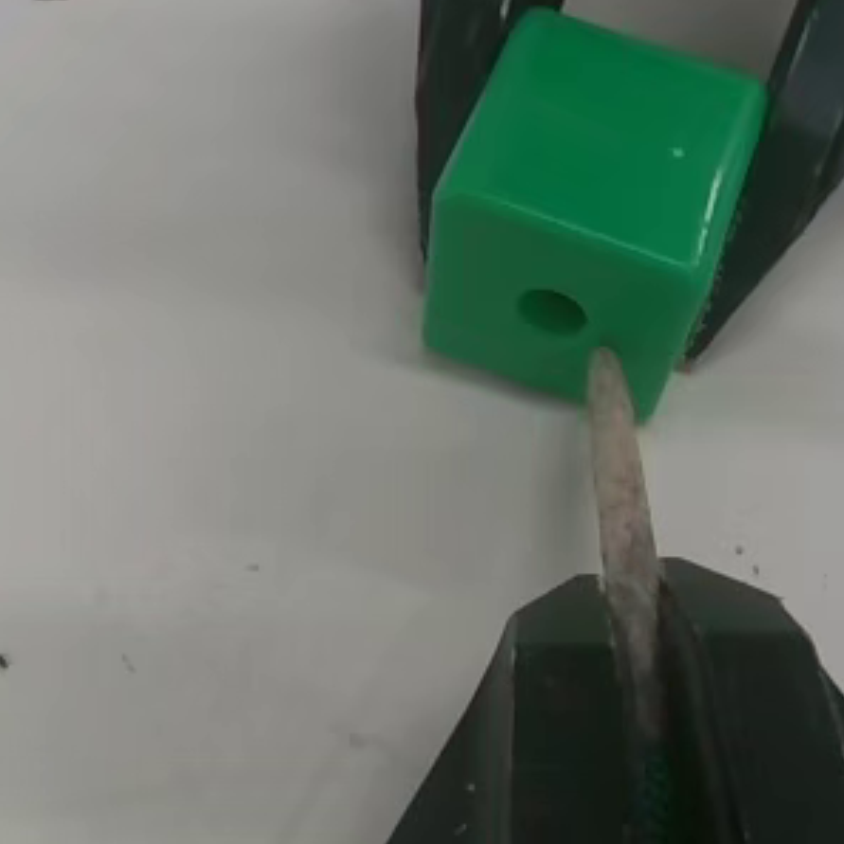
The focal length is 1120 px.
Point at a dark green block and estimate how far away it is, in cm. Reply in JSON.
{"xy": [598, 211], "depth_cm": 11.3}
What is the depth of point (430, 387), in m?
0.131
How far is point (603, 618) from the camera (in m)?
0.080
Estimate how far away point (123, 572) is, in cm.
11.7
